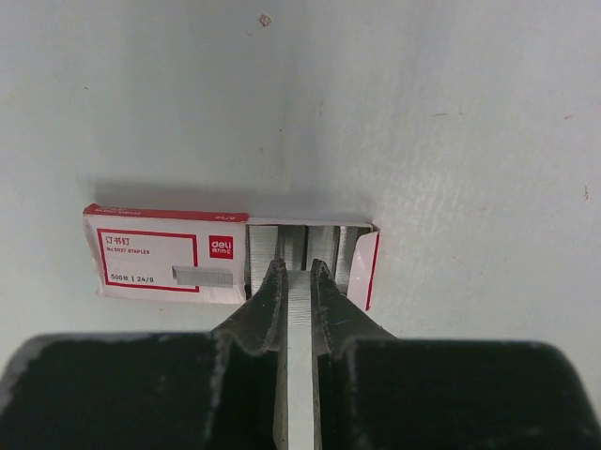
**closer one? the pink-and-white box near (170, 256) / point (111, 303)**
The pink-and-white box near (170, 256).

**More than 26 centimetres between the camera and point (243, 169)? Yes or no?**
No

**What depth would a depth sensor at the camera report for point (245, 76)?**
Roughly 13.7 centimetres from the viewpoint.

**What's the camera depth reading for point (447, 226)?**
I'd estimate 15.2 centimetres.

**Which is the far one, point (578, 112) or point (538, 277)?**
Point (538, 277) is more distant.

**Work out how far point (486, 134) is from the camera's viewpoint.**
The camera is 13.9 centimetres from point (486, 134).

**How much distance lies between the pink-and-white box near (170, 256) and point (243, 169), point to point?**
~4.6 centimetres

